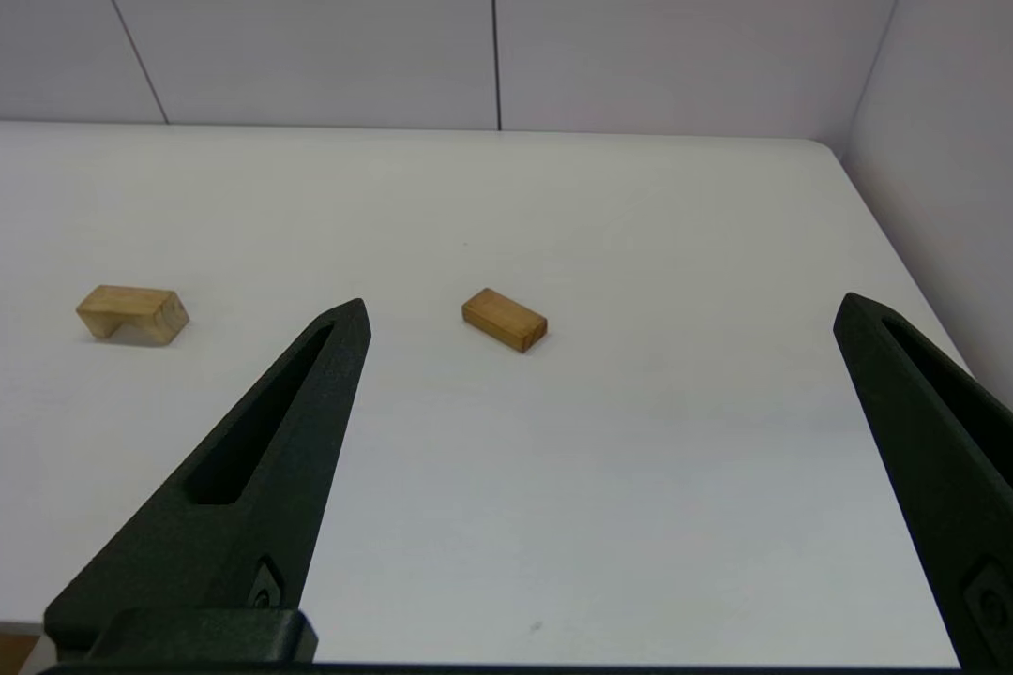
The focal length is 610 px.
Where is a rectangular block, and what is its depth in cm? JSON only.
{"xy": [505, 320], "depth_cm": 42.9}
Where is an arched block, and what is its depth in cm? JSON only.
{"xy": [132, 313], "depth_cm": 41.6}
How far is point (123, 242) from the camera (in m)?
0.536
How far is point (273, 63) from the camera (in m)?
0.641
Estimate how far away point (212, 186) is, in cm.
61.2
